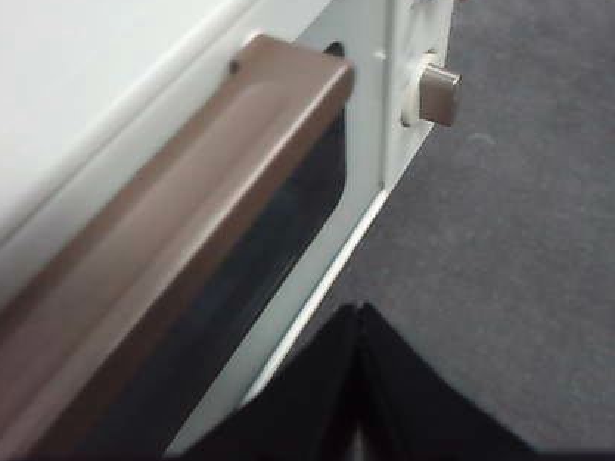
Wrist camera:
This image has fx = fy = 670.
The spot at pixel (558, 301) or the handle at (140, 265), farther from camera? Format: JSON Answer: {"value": "spot at pixel (558, 301)"}
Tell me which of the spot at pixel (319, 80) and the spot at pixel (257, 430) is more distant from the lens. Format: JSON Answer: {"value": "spot at pixel (319, 80)"}
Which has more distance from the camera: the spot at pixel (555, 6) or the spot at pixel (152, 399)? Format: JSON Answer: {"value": "spot at pixel (555, 6)"}
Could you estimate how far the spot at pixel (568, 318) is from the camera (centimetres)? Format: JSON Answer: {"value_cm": 32.2}
